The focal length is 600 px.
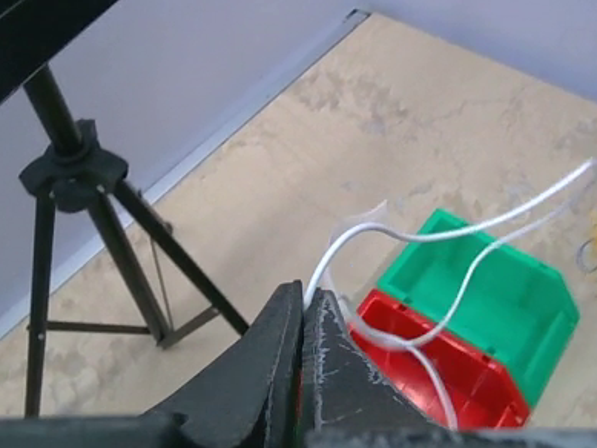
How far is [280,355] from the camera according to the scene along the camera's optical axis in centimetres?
9.9

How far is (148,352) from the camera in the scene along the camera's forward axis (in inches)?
25.21

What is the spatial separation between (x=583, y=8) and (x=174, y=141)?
581mm

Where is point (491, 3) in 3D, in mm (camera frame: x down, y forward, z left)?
(-329, 860, -289)

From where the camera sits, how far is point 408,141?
31.53 inches

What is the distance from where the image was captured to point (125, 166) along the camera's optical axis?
0.403 metres

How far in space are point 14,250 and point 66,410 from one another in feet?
0.596

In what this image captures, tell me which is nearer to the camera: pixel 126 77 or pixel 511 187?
pixel 126 77

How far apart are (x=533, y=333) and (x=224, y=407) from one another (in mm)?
610

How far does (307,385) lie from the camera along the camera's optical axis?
0.088 metres

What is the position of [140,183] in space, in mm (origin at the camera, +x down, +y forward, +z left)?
(-52, 768, 198)

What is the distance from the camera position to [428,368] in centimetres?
59.8

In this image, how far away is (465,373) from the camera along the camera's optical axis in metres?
0.559

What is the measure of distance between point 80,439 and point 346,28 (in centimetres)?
99.0

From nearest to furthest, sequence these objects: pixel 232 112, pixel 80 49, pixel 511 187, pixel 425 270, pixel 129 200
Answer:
pixel 129 200, pixel 80 49, pixel 425 270, pixel 511 187, pixel 232 112

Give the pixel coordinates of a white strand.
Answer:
(451, 235)

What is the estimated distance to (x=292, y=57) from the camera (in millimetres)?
910
